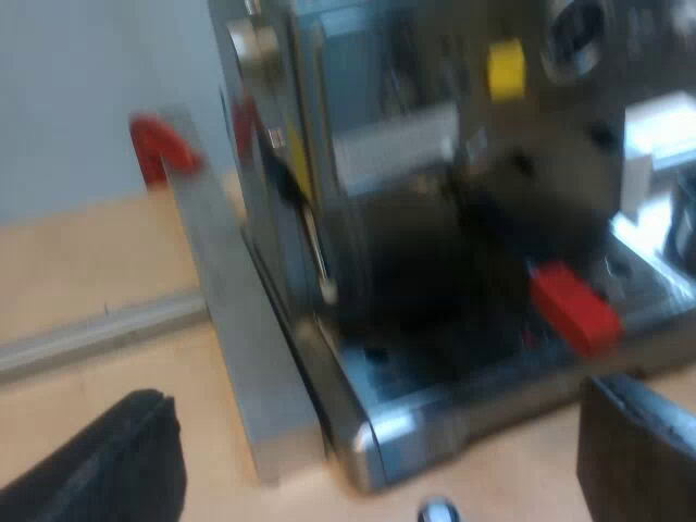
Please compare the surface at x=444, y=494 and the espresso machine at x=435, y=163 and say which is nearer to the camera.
The espresso machine at x=435, y=163 is closest.
